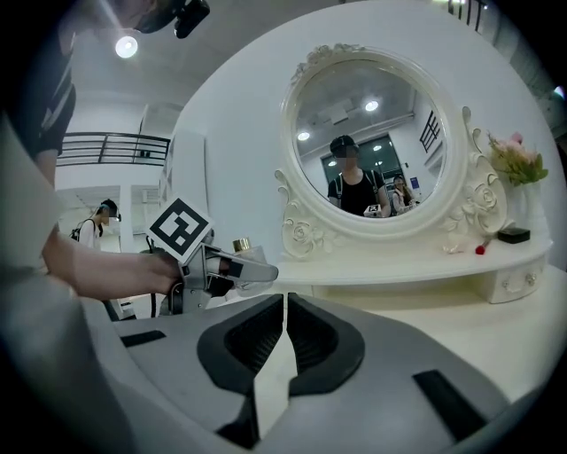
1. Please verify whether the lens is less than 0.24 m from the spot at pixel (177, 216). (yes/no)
Yes.
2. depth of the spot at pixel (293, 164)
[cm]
39.6
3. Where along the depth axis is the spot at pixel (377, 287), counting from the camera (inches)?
10.6
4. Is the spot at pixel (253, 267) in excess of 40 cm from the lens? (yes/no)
No.
